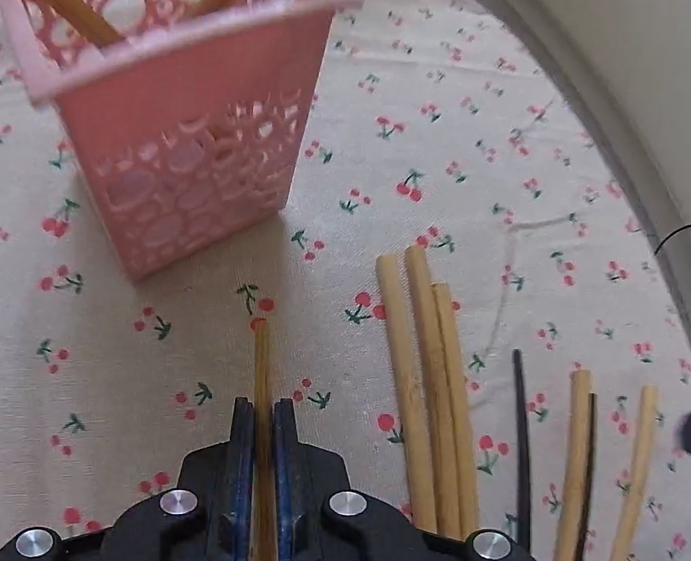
Find a thin wooden chopstick. Give the pixel, then the depth in cm.
(263,366), 15.3 cm

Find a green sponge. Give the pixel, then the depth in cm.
not in the image

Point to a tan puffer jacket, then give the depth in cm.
no tan puffer jacket in view

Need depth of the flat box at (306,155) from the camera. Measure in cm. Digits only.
not in view

Which lies at a shorter distance from the camera: point (530,443) or point (47,413)?
point (47,413)

